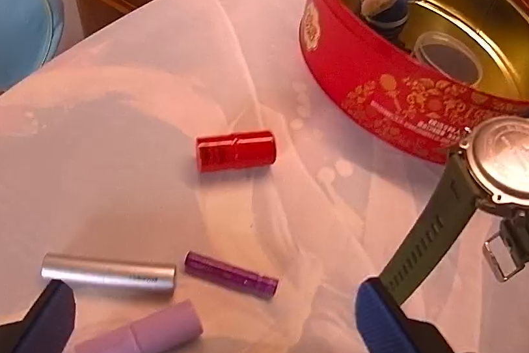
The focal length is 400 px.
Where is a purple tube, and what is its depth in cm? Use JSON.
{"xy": [215, 271], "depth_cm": 24.1}
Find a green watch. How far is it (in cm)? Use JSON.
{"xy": [511, 165], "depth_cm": 10.8}
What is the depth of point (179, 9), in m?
0.39
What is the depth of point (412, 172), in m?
0.29
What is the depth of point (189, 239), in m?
0.26
